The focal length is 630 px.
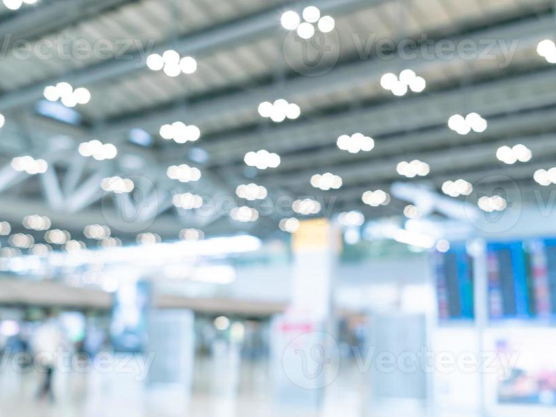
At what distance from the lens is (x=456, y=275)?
10.2 meters

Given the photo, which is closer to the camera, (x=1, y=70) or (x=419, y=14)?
(x=419, y=14)

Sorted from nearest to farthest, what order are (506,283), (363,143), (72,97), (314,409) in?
1. (506,283)
2. (314,409)
3. (72,97)
4. (363,143)

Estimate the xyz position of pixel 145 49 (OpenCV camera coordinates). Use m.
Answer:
(-2.95, -3.59, 14.83)

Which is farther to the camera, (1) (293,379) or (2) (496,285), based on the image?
(1) (293,379)

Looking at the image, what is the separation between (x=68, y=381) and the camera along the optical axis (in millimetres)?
19591

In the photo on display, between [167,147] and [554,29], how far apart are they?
49.4 feet

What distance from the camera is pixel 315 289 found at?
529 inches

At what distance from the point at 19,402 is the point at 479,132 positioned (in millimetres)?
14399

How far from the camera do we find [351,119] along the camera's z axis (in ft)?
59.7

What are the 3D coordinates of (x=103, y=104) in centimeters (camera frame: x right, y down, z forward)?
(-515, -309, 1975)

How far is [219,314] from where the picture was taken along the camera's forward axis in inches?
1303

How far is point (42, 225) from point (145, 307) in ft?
70.5

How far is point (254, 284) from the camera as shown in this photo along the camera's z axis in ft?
145

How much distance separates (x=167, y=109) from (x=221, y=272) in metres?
27.2

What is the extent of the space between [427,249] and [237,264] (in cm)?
3527

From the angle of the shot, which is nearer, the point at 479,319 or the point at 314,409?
the point at 479,319

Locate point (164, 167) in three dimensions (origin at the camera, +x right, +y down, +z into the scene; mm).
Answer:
(-4063, -1491, 23627)

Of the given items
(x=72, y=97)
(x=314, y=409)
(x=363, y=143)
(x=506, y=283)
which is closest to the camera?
(x=506, y=283)

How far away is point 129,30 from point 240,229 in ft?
74.1

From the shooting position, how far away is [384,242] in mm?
39962

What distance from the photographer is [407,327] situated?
1196cm

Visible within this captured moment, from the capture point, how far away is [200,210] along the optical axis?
29.2 m
